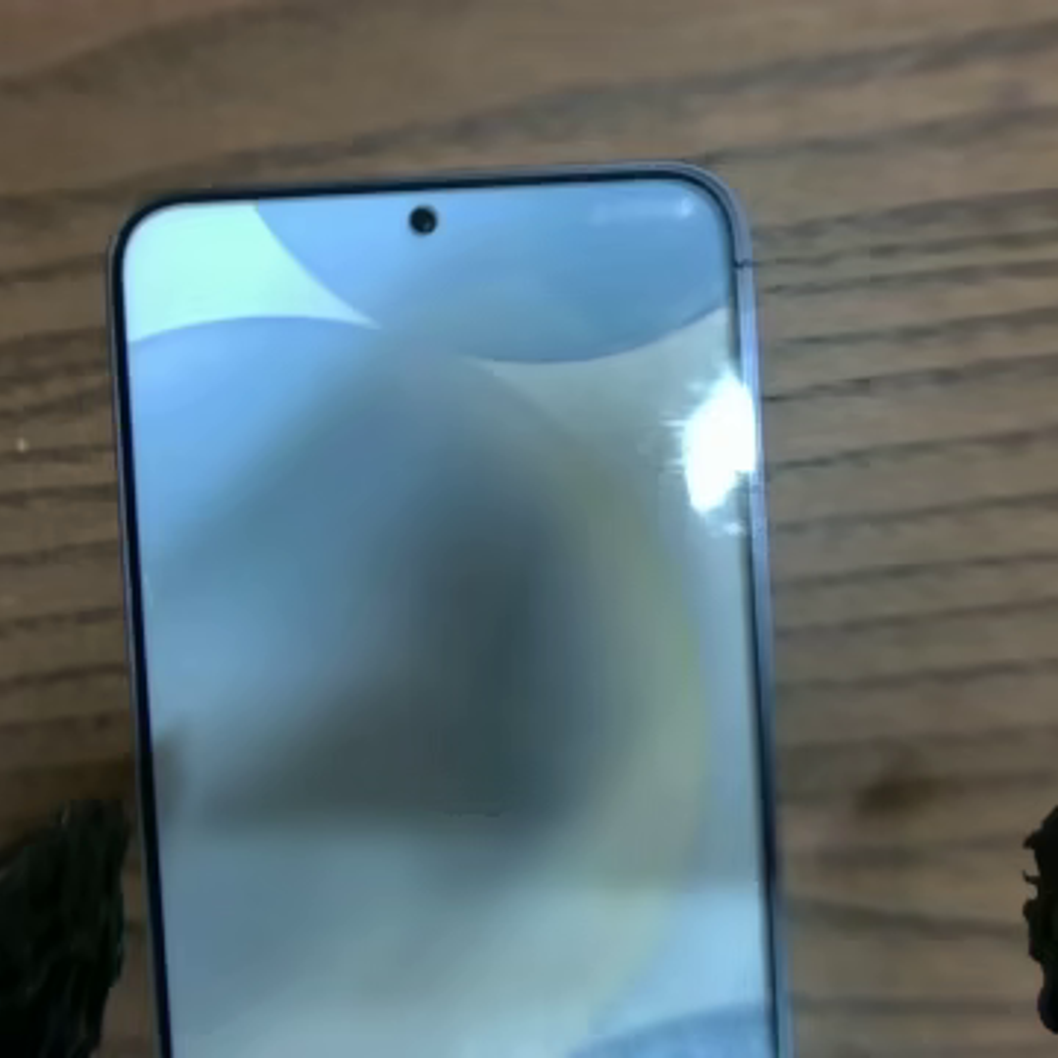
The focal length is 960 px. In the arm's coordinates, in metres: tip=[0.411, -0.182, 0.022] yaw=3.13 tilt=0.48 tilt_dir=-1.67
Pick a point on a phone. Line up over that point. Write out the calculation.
Phone: at (433, 362)
Spot straight below the gripper: (572, 801)
Offset right in the image ≈ -0.018 m
Offset up in the image ≈ 0.056 m
Image right, in the arm's axes = (cos(yaw), sin(yaw)) = (cos(3.13), sin(3.13)) = (-1.000, 0.012)
Image up, in the arm's axes = (-sin(yaw), cos(yaw)) = (-0.012, -1.000)
Move = offset right × image right + offset up × image up = -0.018 × (-1.000, 0.012) + 0.056 × (-0.012, -1.000) = (0.017, -0.056) m
New position = tip + move = (0.411, -0.182) + (0.017, -0.056) = (0.428, -0.238) m
Distance to move = √(0.017² + (-0.056)²) = 0.059 m
Lined up before the move (within 0.02 m)? 0.059 ≥ 0.02, so no
